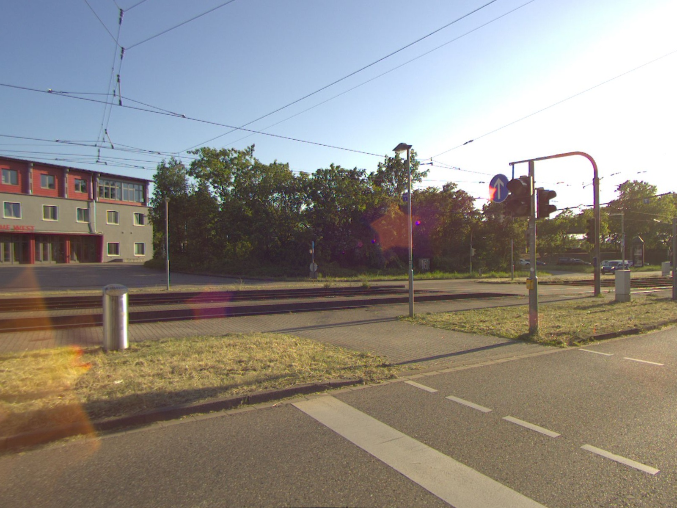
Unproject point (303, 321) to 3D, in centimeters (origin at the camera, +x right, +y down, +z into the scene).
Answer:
(-82, 152, 968)

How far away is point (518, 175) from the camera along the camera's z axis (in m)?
8.14

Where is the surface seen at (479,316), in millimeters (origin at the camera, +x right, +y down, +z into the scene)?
(3483, 1488, 10424)

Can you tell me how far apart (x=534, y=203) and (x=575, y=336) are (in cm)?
257

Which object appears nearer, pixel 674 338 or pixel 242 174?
pixel 674 338

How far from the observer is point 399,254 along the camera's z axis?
52.4 m

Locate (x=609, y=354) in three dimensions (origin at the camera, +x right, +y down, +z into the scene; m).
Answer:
(4.32, 1.53, 6.79)

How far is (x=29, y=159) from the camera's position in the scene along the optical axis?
160 feet

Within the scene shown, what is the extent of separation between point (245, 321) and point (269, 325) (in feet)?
2.60

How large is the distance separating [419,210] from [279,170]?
19317 mm

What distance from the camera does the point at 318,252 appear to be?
4325 centimetres

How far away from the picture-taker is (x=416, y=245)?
5395cm

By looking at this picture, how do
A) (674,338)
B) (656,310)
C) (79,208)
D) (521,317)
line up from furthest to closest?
1. (79,208)
2. (656,310)
3. (521,317)
4. (674,338)

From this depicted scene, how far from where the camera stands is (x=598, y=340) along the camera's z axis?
25.7ft

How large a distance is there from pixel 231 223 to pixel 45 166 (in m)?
27.8

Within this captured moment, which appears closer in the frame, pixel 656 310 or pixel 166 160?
pixel 656 310

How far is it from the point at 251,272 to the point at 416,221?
2893 cm

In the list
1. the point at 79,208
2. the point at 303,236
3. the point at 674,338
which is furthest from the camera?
the point at 79,208

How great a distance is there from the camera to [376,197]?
45733 millimetres

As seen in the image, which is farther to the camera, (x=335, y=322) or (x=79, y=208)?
(x=79, y=208)

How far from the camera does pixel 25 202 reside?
4851 cm

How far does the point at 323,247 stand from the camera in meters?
42.0

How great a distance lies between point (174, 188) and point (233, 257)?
38.5 feet
